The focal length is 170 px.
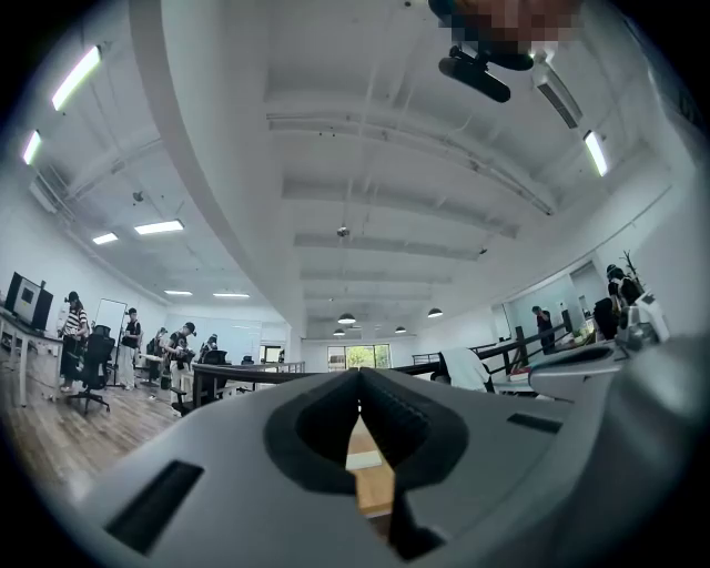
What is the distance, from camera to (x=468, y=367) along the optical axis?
963mm

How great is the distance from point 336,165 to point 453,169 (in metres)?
1.798

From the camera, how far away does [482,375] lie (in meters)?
0.916

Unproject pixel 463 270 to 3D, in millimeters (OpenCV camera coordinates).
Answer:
(3579, -445, 4921)

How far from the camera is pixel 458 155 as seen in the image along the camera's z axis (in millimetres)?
1787

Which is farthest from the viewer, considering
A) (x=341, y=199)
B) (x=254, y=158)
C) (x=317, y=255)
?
(x=317, y=255)

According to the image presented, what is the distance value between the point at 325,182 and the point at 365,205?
0.809m

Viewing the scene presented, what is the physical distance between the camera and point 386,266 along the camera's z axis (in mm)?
4713

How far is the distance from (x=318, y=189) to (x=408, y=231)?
6.895 feet

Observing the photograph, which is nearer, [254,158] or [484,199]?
[254,158]

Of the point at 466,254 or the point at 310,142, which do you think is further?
the point at 466,254

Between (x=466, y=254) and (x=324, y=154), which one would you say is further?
(x=466, y=254)

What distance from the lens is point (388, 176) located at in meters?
2.333

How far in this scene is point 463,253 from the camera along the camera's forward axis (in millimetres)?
4275

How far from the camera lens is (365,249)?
3852 mm

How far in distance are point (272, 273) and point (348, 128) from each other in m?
2.356

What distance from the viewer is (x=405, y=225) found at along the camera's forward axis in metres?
3.387

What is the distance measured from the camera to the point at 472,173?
6.884 feet

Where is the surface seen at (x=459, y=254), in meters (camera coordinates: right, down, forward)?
(2.994, -0.824, 4.247)

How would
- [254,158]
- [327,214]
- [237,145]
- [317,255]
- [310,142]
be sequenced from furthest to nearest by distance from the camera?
[317,255]
[327,214]
[310,142]
[254,158]
[237,145]

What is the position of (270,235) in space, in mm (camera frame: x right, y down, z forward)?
(-1252, -719, 2308)

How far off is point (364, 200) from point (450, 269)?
3.787m

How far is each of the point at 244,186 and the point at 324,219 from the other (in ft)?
6.154
